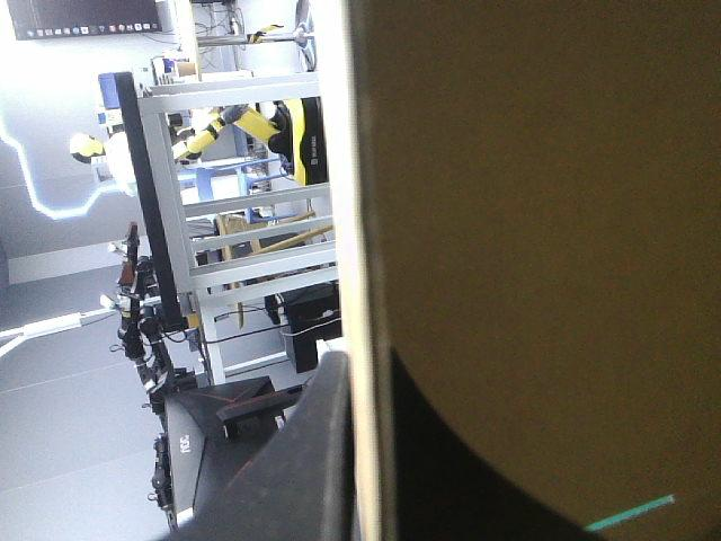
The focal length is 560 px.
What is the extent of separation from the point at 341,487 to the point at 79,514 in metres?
2.659

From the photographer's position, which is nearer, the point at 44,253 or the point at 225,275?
the point at 225,275

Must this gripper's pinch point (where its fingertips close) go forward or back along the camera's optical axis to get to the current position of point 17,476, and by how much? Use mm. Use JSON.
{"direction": "forward", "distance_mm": 2303}

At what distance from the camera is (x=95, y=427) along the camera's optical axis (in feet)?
8.740

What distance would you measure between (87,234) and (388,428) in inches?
157.46

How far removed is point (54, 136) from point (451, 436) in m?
3.891

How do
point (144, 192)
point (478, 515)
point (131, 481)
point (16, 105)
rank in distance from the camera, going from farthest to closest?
point (16, 105)
point (131, 481)
point (144, 192)
point (478, 515)

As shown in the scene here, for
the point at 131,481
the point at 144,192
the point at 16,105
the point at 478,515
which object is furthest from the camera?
the point at 16,105

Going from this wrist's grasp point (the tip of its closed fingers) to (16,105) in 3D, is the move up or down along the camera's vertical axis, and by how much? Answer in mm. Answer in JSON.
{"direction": "up", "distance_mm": 841}

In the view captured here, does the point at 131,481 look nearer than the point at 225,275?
No

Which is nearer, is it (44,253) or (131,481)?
(131,481)

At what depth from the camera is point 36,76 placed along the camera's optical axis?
3.285 metres

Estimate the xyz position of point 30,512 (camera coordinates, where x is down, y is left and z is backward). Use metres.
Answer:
(1.087, 1.309, -2.264)

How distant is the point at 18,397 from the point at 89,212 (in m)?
1.253

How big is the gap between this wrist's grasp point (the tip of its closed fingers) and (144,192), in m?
1.114

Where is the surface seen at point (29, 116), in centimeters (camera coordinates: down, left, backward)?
(-75.2, 194.1, -335.3)

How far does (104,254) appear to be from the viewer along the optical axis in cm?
373.5

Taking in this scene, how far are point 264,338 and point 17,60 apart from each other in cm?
216.5

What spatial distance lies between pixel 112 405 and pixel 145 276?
1.792 m

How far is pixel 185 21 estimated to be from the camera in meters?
2.664

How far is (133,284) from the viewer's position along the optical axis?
1.305 metres

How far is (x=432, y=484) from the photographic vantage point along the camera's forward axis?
0.069 metres

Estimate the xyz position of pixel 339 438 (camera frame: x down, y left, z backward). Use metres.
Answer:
(0.029, 0.002, -0.082)

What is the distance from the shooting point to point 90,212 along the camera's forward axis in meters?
3.640

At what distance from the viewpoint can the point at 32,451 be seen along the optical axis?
254.2cm

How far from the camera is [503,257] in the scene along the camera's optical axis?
4.23 inches

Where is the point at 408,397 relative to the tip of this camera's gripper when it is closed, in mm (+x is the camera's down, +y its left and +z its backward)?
(-6, -7, 27)
